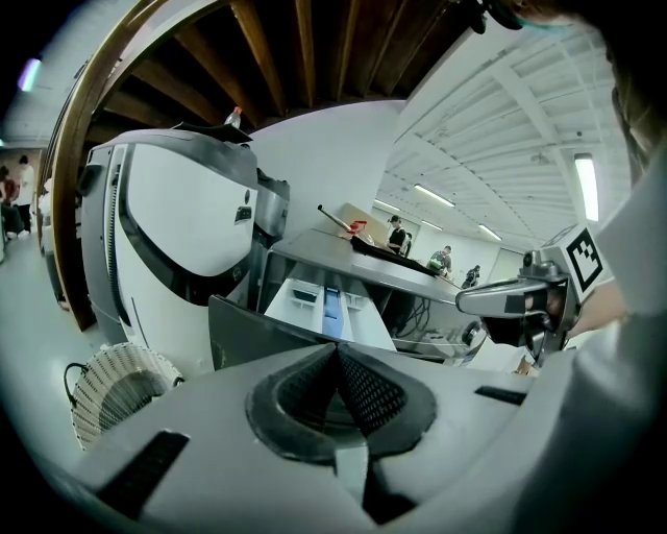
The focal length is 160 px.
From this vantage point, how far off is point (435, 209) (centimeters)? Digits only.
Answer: 412.4
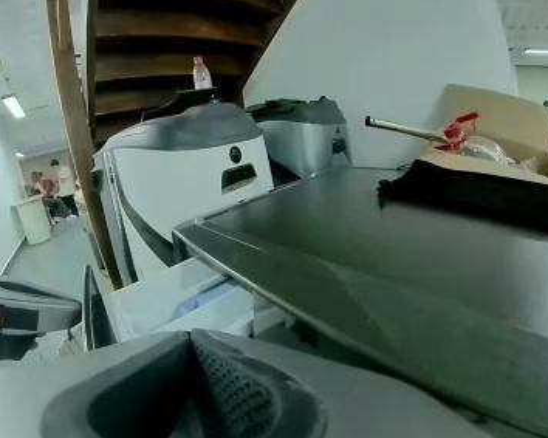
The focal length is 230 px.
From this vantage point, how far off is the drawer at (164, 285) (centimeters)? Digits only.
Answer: 26.8
